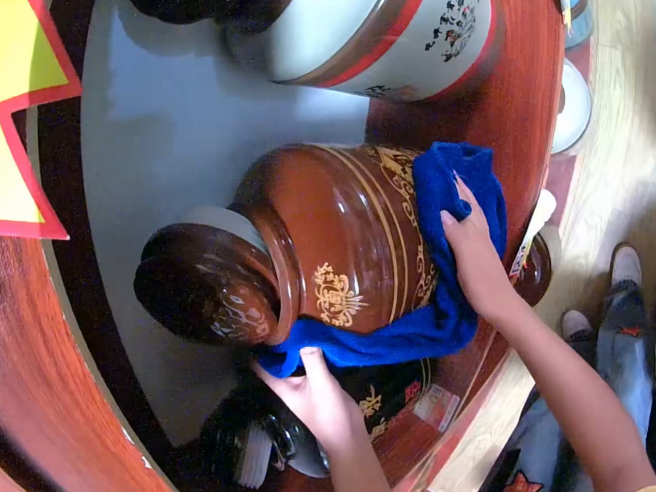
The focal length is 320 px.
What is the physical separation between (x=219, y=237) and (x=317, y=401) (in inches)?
6.09

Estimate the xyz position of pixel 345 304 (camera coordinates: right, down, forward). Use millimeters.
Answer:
(13, 43, 232)

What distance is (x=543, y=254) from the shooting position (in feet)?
1.734

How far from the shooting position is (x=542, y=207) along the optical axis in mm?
328

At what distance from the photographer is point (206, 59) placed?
1.073 feet

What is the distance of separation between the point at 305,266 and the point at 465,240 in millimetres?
134

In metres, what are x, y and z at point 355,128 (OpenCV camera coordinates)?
(0.042, -0.194, 0.499)

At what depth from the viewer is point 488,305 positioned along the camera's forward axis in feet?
0.789

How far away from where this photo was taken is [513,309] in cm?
23.7

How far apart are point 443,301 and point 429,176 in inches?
4.52

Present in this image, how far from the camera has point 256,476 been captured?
0.307 meters

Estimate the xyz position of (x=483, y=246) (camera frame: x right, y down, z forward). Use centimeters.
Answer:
(13.6, 0.0, 25.5)

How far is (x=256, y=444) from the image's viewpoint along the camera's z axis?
314 millimetres

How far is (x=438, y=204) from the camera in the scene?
10.19 inches

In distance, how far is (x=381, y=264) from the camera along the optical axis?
0.232 m

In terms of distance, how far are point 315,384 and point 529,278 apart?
1.713 ft
